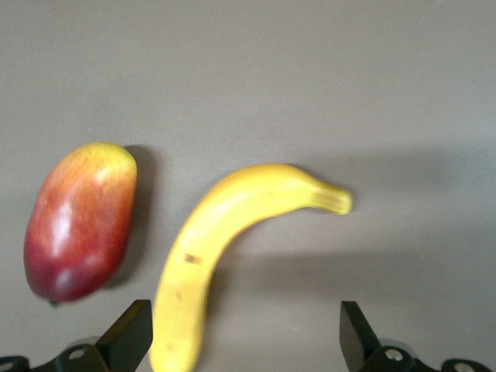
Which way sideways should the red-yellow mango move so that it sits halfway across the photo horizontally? Right.
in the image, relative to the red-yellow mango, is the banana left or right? Right.
